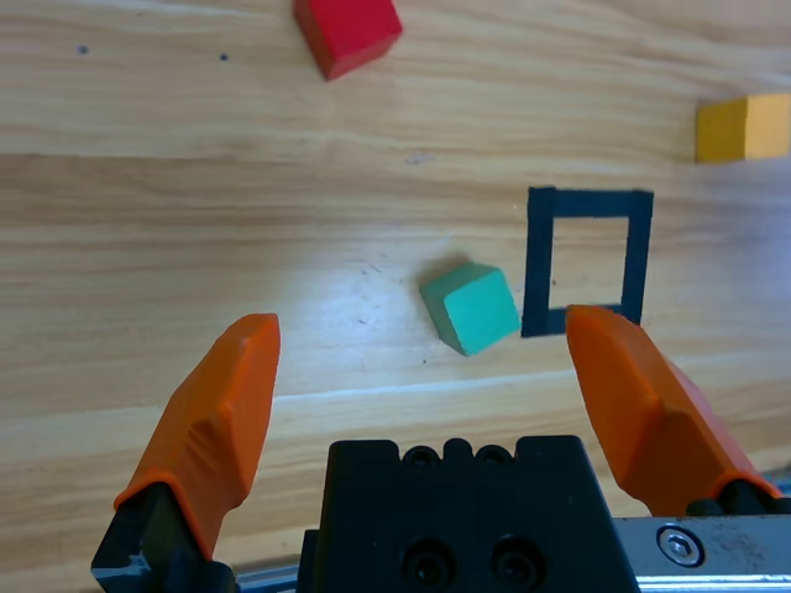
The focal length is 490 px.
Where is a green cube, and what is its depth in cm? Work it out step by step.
Position in the image: (470, 308)
Edge pixels: (434, 324), (509, 289)
Size in pixels = sqrt((509 - 434)^2 + (324 - 289)^2) = 83 px
Actual size: about 5.1 cm
Depth = focal length * actual size / size in pixels = 490 * 5.1 / 83 = 30.1 cm
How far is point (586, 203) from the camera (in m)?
0.335
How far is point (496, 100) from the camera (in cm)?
30.5
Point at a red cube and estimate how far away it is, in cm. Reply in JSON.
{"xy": [347, 32], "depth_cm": 23.6}
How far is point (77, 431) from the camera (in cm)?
27.1
